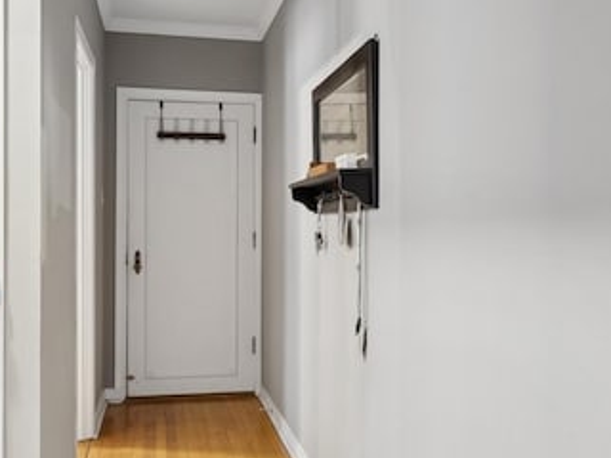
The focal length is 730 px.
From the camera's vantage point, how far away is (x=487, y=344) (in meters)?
1.59

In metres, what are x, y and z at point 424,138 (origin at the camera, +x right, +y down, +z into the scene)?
(0.32, -0.24, 1.95)

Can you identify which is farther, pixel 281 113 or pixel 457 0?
pixel 281 113

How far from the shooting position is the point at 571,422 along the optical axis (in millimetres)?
1287

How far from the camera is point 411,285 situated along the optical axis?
205cm

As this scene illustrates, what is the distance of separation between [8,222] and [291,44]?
2066 mm

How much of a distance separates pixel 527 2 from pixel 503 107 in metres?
0.21

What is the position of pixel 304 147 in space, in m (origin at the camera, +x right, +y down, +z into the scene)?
(0.00, -0.40, 3.56)

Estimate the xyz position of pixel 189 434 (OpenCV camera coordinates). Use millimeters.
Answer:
(-657, 1171, 4129)

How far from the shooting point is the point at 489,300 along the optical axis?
1.58 m

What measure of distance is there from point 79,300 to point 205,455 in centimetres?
114

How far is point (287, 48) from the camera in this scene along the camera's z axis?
4.02 metres

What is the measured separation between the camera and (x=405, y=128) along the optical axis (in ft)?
6.87

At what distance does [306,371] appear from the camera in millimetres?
3501

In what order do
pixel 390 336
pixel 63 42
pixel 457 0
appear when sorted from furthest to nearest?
1. pixel 63 42
2. pixel 390 336
3. pixel 457 0

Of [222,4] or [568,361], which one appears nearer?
[568,361]

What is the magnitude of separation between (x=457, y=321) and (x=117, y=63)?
12.1 feet

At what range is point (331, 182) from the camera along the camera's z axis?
2.48 meters

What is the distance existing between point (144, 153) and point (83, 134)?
32.8 inches

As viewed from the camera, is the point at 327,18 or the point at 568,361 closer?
the point at 568,361

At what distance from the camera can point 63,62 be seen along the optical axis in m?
2.84

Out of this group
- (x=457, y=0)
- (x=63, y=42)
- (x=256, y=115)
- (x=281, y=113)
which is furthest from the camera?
(x=256, y=115)

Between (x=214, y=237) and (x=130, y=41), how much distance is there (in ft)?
4.63
